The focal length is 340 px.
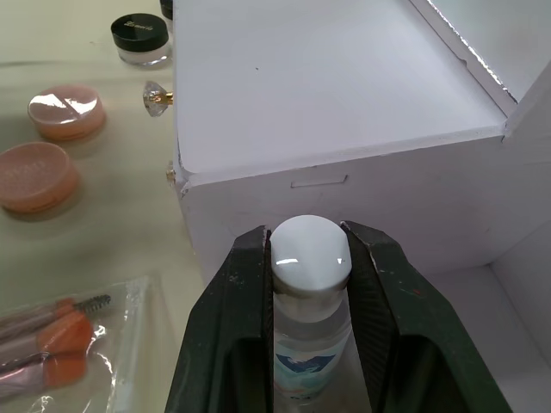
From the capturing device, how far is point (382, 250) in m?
0.077

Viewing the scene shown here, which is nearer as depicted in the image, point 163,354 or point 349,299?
point 349,299

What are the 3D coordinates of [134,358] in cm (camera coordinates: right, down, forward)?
(-7.8, 8.5, 18.3)

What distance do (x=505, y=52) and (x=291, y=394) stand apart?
166 mm

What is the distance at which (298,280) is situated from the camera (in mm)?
81

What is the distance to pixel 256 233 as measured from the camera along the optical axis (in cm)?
9.4

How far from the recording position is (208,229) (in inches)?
4.78

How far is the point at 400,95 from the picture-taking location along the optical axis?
0.439 feet

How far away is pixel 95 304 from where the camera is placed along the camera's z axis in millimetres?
197

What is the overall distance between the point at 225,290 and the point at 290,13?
0.153 metres

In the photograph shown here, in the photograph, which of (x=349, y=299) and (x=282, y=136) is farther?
(x=282, y=136)

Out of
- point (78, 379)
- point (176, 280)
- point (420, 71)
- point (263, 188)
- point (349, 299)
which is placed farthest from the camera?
point (176, 280)

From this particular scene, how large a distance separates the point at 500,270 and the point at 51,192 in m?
0.296

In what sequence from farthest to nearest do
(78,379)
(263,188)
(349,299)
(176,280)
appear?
1. (176,280)
2. (78,379)
3. (263,188)
4. (349,299)

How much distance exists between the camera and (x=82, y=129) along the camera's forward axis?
0.272 meters

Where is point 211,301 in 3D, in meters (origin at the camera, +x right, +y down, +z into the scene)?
(-0.013, 0.019, 0.067)

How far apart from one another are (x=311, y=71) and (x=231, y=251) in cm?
9.3

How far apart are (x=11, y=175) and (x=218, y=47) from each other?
185 mm

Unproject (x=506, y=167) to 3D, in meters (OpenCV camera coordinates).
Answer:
(0.088, -0.014, 0.129)

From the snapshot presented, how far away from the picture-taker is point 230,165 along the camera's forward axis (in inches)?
4.28

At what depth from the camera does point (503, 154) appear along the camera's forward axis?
0.122 meters

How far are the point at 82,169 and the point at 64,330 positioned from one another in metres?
0.124

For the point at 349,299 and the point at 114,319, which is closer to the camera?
the point at 349,299
